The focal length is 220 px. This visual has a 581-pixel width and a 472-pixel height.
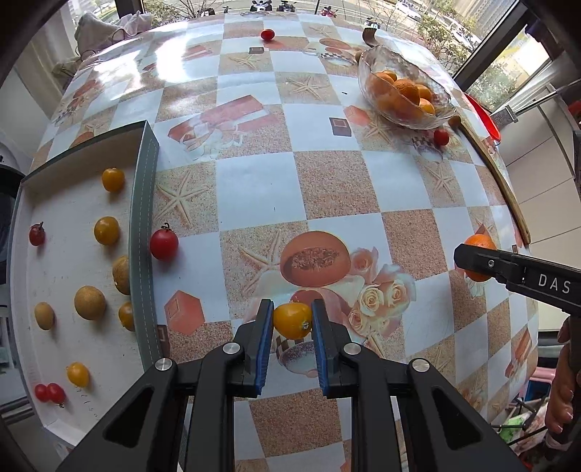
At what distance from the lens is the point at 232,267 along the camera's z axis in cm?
15.4

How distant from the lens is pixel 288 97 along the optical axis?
196 mm

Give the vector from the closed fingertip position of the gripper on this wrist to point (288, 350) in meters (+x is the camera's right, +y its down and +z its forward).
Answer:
(-0.002, 0.038, 0.017)

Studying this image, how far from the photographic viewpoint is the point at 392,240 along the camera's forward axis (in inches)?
6.95

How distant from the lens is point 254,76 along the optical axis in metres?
0.198

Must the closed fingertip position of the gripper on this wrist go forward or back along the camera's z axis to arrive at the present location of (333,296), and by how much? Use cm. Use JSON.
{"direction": "forward", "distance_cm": 2.9}

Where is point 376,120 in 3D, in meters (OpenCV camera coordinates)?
(0.093, -0.141, 0.206)

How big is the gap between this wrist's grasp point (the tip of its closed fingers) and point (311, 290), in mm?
32

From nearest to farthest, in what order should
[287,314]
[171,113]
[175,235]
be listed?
[287,314], [175,235], [171,113]

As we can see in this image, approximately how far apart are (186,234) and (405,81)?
246mm

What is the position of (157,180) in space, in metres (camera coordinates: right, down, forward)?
(-0.115, -0.057, 0.160)

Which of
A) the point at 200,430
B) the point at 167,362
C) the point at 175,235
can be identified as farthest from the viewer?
the point at 175,235

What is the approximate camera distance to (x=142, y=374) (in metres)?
0.122

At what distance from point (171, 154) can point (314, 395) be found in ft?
0.756

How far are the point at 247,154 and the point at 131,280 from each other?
0.433ft

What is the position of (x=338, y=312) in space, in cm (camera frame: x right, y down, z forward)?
(3.4, 4.8, 15.8)

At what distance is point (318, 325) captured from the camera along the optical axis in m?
0.093

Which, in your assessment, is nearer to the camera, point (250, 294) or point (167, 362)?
point (167, 362)

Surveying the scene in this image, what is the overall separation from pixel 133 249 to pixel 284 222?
109 mm

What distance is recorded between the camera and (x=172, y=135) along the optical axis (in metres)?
0.169

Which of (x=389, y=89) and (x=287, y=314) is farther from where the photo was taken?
(x=389, y=89)

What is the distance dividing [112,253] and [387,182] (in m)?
0.248

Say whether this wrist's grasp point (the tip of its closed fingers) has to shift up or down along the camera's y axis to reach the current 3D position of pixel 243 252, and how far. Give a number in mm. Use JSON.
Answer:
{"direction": "up", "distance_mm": 32}

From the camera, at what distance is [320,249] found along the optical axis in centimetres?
16.6

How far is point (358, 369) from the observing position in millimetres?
65

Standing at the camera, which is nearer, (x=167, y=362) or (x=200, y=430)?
(x=200, y=430)

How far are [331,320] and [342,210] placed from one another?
0.086 m
